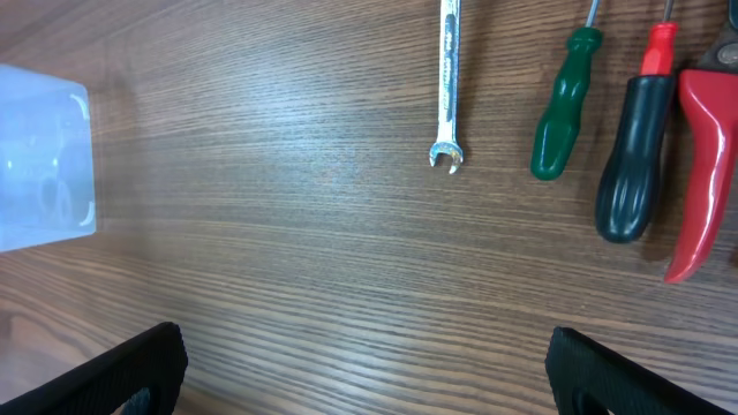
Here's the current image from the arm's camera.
I need to know: is the surface at (256,319) nearer the camera than the surface at (669,93) is?
a. No
b. Yes
a
I need to know: is the surface at (100,280) nearer the camera than the surface at (212,187) is?
a. No
b. Yes
a
I need to know: is the surface at (159,266) nearer the camera than the surface at (641,145) is?
a. No
b. Yes
a
How far is the surface at (283,392) located from the surface at (669,93)?
a. 0.17 metres
b. 0.31 metres
b
What's the distance from my viewpoint to the surface at (283,392)?
a. 0.51 metres
b. 0.17 metres
c. 0.30 metres
c
